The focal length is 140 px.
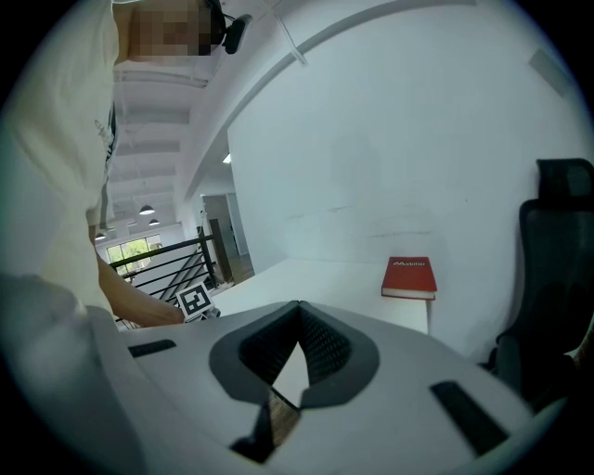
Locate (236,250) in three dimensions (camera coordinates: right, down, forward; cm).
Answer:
(-235.3, 48.8, 510.6)

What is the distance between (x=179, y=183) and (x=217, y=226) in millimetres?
2458

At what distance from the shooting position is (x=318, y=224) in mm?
777

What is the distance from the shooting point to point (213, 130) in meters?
1.247

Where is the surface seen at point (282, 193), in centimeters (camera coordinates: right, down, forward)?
(-10.0, -28.8, 89.6)

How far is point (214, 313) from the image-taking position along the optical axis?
252 millimetres

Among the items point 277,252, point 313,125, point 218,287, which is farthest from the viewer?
point 218,287

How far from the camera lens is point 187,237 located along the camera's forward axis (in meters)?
4.881

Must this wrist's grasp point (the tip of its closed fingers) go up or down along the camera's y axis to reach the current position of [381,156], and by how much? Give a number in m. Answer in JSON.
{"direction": "up", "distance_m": 0.390}

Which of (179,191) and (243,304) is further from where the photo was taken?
(179,191)

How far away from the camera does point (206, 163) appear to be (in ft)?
5.902

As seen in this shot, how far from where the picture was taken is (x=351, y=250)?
0.687 m

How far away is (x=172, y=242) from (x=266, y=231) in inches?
231.18

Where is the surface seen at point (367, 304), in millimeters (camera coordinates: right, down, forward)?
(211, 206, 380)

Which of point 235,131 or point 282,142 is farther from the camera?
point 235,131

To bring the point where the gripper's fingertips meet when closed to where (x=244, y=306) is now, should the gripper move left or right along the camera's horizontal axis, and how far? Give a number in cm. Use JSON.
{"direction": "left", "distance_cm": 20.3}

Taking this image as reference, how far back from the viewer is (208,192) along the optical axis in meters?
3.957

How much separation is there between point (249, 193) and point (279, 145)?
1.650 feet

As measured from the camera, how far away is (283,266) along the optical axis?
853 millimetres

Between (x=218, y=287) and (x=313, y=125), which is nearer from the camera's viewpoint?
(x=313, y=125)

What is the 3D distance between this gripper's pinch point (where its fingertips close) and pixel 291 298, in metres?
0.443

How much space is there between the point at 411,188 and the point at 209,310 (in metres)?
0.743

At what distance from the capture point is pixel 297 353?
0.930 ft

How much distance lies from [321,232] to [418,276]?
1.668ft

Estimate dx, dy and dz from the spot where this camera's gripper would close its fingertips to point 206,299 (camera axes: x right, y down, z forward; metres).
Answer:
(-0.178, 0.072, 0.136)

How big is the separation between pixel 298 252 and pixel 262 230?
0.399 m

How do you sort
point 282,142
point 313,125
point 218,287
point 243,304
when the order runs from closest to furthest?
point 243,304
point 313,125
point 282,142
point 218,287
